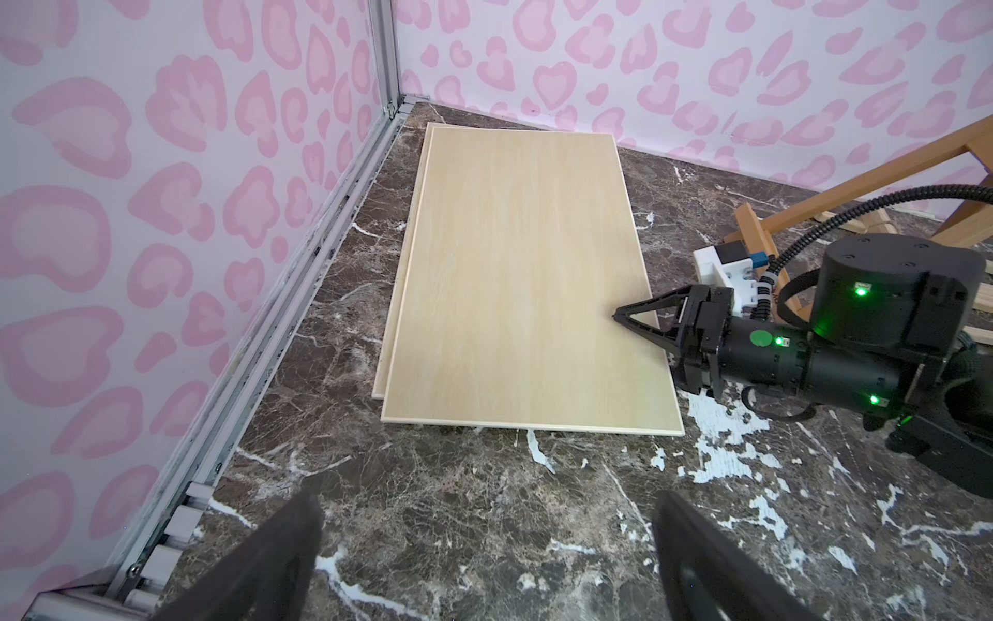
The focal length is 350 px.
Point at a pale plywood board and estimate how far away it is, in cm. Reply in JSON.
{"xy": [512, 350], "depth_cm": 39.9}
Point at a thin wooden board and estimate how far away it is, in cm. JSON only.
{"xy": [419, 182], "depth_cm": 51.6}
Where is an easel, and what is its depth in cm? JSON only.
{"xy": [756, 236], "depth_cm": 46.1}
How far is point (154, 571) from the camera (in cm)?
28.6
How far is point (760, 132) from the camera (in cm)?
59.8
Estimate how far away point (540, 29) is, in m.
0.546
